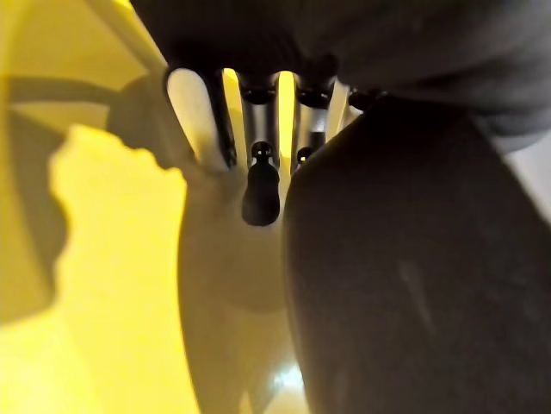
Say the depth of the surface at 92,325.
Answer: 10.9 cm.
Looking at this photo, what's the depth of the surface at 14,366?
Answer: 9.8 cm.
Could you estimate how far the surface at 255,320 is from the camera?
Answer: 13.7 cm.
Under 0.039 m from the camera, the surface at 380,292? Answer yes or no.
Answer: No.
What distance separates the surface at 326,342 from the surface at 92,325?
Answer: 9.8 cm.
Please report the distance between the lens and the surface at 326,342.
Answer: 6.5 cm.
